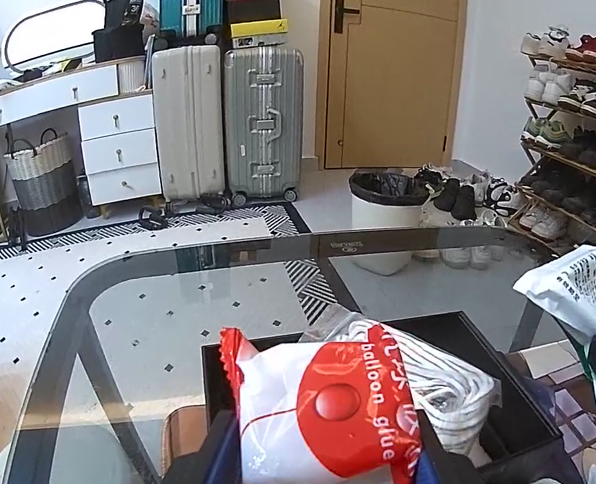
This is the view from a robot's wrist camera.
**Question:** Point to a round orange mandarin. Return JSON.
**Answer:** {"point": null}

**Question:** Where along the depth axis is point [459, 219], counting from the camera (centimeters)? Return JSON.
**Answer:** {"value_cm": 184.8}

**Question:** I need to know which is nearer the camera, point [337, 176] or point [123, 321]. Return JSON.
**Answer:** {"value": "point [123, 321]"}

